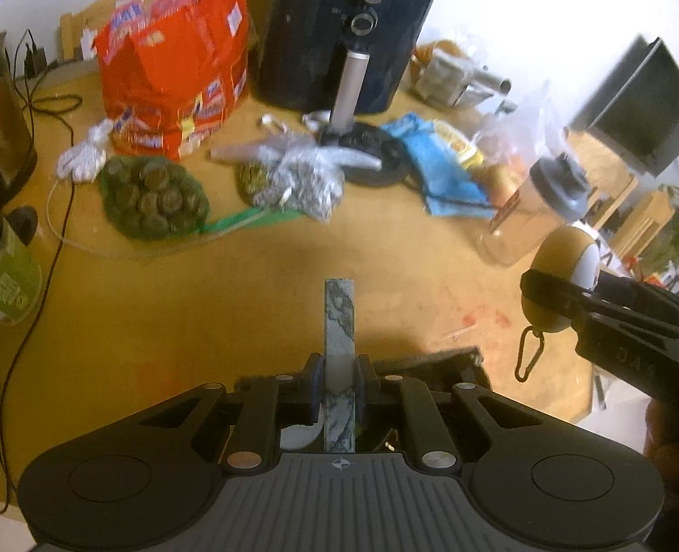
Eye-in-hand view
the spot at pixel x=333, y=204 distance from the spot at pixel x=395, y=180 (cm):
10
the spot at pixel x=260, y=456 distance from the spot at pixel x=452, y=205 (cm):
46
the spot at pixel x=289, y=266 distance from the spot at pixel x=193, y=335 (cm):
12
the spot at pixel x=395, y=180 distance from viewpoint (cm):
44
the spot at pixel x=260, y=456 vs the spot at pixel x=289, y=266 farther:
spot at pixel x=289, y=266
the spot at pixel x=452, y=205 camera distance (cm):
46
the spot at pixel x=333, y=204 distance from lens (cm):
40
